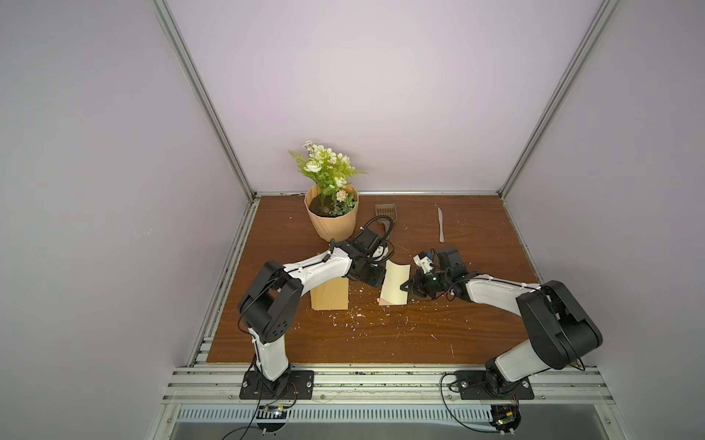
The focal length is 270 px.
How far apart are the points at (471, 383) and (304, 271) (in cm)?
59.1
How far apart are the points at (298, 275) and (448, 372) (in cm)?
57.4
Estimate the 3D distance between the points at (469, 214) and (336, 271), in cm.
78.2
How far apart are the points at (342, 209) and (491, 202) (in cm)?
71.0
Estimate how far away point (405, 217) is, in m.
1.13
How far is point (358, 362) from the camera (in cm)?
78.8
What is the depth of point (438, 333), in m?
0.84
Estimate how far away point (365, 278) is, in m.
0.80
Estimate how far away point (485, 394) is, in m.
0.73
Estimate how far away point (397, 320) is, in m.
0.87
